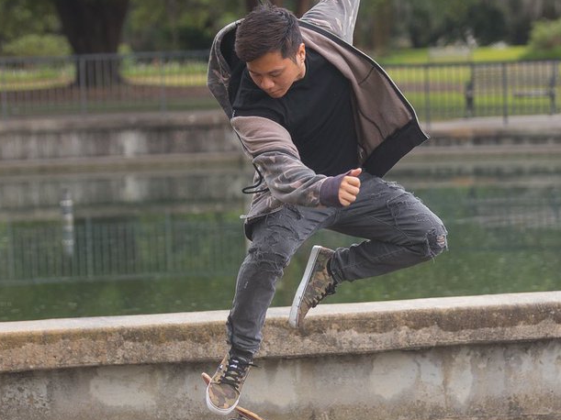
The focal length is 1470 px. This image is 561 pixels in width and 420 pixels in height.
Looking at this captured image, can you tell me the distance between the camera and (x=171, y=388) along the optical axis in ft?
22.5

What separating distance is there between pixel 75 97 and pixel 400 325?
83.7 feet

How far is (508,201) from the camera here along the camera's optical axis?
64.9ft

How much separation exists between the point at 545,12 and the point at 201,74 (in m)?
43.7

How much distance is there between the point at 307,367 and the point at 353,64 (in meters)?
1.73

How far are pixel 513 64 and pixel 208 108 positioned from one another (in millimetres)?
6634

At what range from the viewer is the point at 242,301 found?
570 cm

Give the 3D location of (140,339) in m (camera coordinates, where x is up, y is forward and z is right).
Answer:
(-0.60, 6.76, -0.64)

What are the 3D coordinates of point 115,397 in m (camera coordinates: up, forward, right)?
(-0.87, 6.85, -0.77)

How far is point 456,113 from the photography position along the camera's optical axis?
31972 mm

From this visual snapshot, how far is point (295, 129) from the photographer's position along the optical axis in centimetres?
568

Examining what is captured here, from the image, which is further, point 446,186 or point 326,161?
point 446,186

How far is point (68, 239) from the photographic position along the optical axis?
56.7 ft

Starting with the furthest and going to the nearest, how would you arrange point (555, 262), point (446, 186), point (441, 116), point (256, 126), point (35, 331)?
1. point (441, 116)
2. point (446, 186)
3. point (555, 262)
4. point (35, 331)
5. point (256, 126)

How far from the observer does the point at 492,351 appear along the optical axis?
693 cm

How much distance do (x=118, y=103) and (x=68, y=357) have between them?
24.3 metres

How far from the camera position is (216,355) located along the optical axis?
6753 mm

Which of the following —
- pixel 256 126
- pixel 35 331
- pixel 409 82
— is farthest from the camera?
pixel 409 82

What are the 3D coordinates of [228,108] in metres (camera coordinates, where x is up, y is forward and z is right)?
(0.40, 5.90, -0.21)

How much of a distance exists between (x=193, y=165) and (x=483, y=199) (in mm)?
8930

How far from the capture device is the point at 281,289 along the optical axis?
13035 millimetres

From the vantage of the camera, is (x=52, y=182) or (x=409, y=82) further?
(x=409, y=82)

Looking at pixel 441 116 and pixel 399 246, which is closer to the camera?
pixel 399 246
